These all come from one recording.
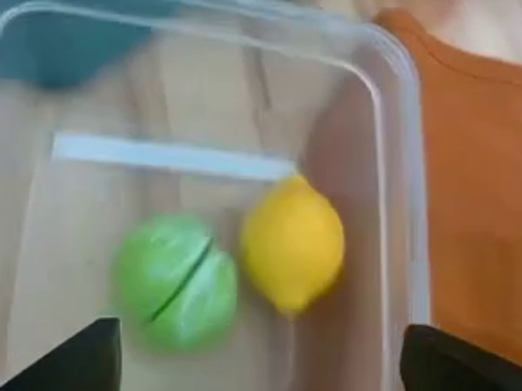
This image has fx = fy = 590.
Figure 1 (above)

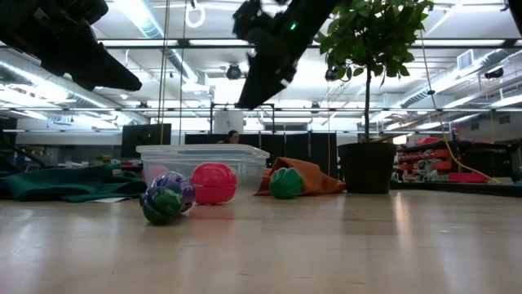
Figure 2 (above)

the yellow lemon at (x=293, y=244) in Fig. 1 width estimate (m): 0.044
